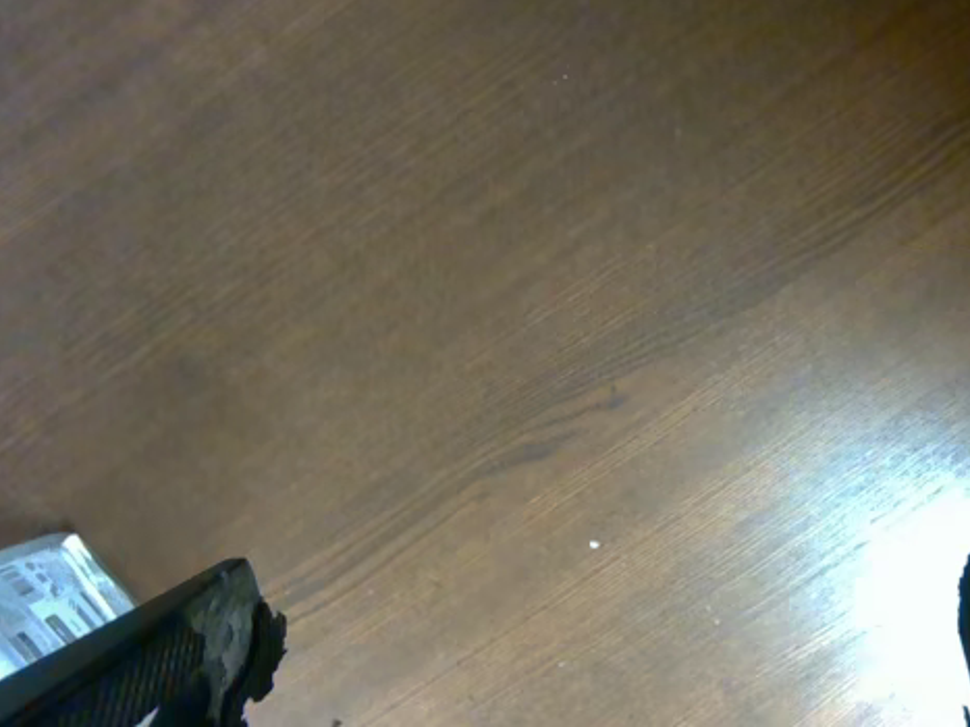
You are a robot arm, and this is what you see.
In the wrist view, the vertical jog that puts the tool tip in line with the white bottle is 17.7 centimetres down.
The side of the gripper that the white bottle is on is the left.
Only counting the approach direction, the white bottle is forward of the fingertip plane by 17.4 centimetres.
